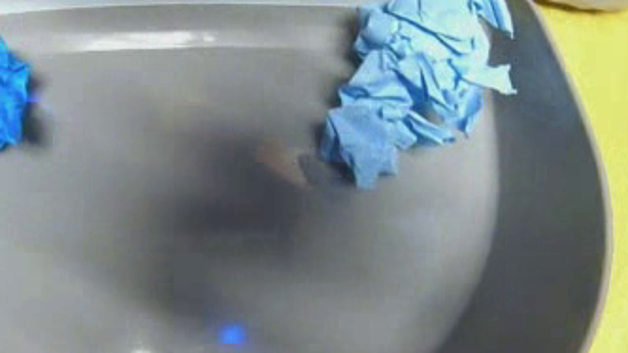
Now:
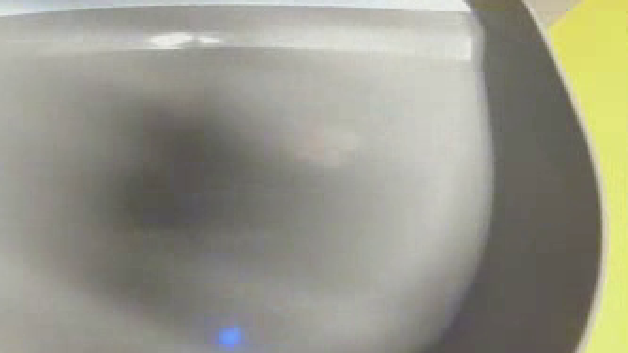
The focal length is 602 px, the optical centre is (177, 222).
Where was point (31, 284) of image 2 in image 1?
moved
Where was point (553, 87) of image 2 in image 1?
moved
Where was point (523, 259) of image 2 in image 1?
moved
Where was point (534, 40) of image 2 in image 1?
moved
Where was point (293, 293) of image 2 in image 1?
moved
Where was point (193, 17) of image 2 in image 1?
moved
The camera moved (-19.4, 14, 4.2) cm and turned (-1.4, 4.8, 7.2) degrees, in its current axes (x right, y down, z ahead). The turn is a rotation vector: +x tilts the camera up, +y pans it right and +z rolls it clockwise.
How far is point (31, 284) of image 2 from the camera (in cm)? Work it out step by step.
Same point in image 1: it moved, so can't triangulate
Depth by eye ≈ 14.9 cm
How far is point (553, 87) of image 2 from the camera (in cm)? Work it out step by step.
Same point in image 1: it moved, so can't triangulate
Depth by eye ≈ 13.3 cm
